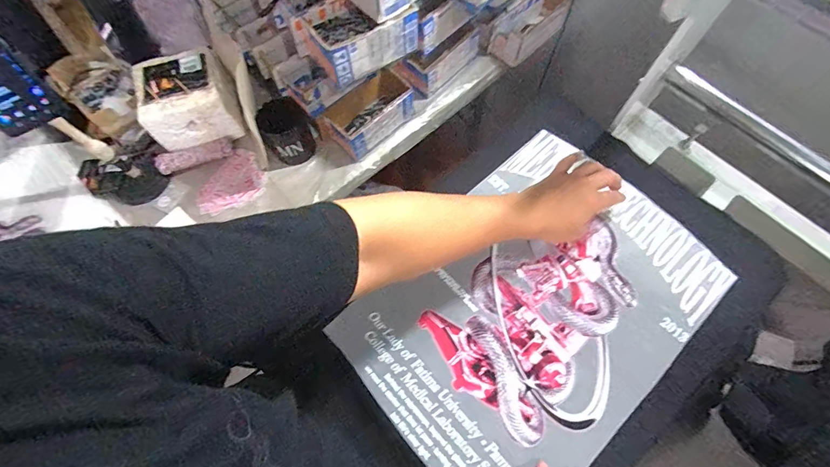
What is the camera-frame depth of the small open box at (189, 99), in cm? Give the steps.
Opposite edges: (136, 115), (237, 92)
Actual size across the line of sight ≈ 18.9 cm
Apparent size = √((237 − 136)² + (115 − 92)²) = 104 px
Focal length ≈ 380 px
Depth = focal length × actual size ÷ apparent size = 380 × 18.9 ÷ 104 = 69.1 cm
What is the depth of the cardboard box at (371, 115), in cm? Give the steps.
Opposite edges: (335, 141), (406, 84)
Actual size across the line of sight ≈ 17.1 cm
Apparent size = √((406 − 335)² + (141 − 84)²) = 91 px
Depth = focal length × actual size ÷ apparent size = 380 × 17.1 ÷ 91 = 71.4 cm
